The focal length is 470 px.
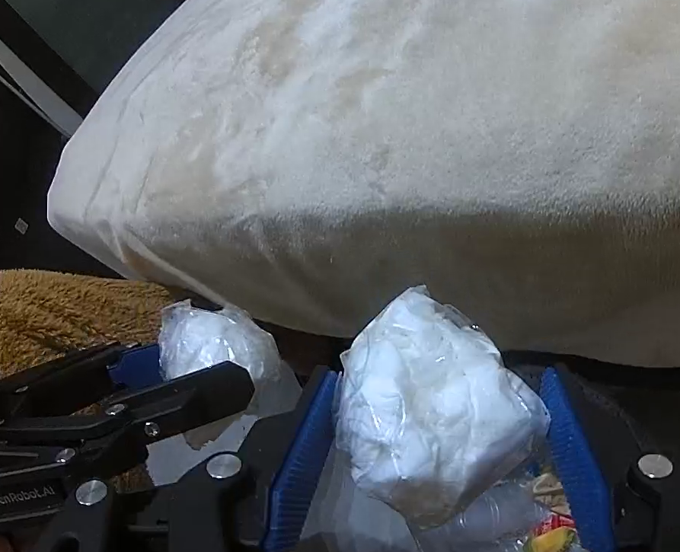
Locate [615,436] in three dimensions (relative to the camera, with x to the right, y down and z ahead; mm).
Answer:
(53, 33, 77)

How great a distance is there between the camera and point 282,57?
0.955 feet

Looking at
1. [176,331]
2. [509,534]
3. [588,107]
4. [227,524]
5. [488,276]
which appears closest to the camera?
[227,524]

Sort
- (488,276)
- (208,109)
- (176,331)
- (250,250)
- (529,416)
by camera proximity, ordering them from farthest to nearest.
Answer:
(208,109), (250,250), (488,276), (176,331), (529,416)

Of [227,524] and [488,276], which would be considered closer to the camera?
[227,524]

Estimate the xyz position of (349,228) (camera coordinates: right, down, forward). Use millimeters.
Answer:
(4, -23, 233)

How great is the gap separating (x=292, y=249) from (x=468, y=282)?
0.103 m

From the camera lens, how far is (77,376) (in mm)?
190

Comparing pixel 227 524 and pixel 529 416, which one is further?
pixel 529 416

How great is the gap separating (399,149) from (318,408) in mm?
137

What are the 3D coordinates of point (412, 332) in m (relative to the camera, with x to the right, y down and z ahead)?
(0.018, 0.014, 0.115)

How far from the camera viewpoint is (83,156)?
487 mm

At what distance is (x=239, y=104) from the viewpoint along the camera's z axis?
30.4 cm

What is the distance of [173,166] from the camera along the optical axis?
13.04 inches

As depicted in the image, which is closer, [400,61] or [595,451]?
[595,451]

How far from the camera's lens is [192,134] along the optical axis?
1.083 ft

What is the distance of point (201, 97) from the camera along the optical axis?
13.37 inches

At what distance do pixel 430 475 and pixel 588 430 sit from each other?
0.035 metres

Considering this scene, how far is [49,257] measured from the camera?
1.193 metres

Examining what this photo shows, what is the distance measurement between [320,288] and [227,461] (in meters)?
0.220

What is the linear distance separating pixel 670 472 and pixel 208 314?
0.544ft

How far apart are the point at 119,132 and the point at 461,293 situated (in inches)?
14.76

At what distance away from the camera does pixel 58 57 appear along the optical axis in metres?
1.190
